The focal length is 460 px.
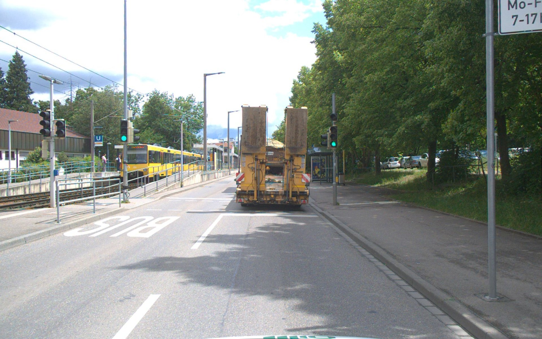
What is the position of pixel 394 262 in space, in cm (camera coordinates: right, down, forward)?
(187, 144, 717)

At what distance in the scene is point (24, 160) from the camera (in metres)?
44.6

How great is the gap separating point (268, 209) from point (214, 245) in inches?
281

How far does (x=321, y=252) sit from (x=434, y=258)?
2002mm

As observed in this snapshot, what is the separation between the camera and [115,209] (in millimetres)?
14516

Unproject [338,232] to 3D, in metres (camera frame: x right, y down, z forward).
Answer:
(1.49, 1.50, 10.89)

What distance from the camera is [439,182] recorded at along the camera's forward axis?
2404 cm

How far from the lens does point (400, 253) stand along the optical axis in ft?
25.4

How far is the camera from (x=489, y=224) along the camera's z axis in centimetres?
1085

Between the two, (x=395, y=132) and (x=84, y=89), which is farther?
(x=84, y=89)

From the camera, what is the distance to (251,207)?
55.0ft

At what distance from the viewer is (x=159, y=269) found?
670cm

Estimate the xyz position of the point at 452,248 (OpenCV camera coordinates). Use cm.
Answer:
(310, 136, 800)

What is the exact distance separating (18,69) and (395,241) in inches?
2803

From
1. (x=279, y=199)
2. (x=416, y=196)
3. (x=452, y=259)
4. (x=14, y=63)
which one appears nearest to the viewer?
(x=452, y=259)

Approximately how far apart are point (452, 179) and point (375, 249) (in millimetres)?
17147

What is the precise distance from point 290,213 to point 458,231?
20.8 feet

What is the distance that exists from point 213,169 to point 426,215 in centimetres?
3814

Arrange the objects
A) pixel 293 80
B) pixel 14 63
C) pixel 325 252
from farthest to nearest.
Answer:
pixel 14 63 → pixel 293 80 → pixel 325 252

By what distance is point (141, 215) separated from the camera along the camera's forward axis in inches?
548

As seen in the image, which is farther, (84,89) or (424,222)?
(84,89)

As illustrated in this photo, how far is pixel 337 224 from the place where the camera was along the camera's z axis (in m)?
12.3

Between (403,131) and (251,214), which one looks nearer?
(251,214)
